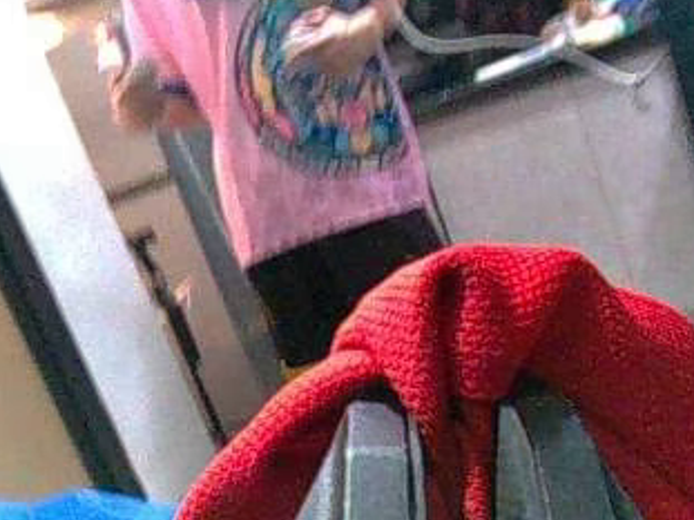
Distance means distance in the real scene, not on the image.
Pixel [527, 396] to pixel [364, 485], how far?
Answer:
approximately 22 mm
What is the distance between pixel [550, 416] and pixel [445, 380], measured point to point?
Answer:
approximately 12 mm
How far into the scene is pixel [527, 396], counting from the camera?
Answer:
approximately 94 mm
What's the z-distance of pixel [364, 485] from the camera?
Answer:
approximately 82 mm
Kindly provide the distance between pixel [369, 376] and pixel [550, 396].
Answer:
approximately 19 mm
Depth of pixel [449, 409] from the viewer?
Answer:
approximately 96 mm
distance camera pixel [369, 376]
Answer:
approximately 98 mm
